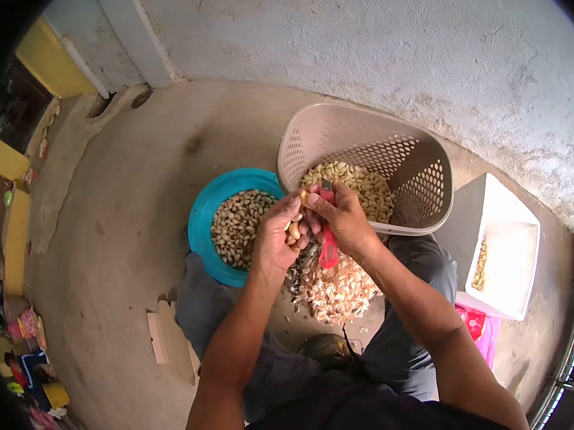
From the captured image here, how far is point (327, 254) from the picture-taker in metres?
0.376

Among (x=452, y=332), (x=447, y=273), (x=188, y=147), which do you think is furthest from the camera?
(x=188, y=147)

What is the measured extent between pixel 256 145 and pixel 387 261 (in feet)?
2.725

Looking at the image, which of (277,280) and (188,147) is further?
(188,147)

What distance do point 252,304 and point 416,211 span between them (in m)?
0.567

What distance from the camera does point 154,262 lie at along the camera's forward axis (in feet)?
3.103

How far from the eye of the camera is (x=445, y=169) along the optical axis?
47.4 centimetres

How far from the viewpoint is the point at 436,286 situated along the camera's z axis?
33.1 centimetres

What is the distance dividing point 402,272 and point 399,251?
0.942 feet

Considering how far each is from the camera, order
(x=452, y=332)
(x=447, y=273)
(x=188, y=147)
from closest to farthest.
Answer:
1. (x=452, y=332)
2. (x=447, y=273)
3. (x=188, y=147)

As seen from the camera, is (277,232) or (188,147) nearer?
(277,232)

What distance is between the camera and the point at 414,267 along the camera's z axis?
377mm

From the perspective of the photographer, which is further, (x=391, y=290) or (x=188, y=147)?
(x=188, y=147)

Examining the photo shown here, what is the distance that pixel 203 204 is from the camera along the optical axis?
75.3 centimetres

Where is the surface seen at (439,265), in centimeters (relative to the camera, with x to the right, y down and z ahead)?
(29.5, 9.6, 34.5)

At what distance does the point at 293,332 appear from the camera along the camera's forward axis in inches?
31.12

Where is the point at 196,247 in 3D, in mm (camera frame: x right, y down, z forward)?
(-329, 113, 743)

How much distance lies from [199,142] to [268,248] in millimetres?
924

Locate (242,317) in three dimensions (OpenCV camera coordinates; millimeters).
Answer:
(-78, 171, 337)

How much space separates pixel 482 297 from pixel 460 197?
1.268 feet

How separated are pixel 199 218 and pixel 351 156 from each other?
59.6 cm

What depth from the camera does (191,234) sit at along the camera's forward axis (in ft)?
2.451

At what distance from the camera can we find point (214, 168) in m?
0.982
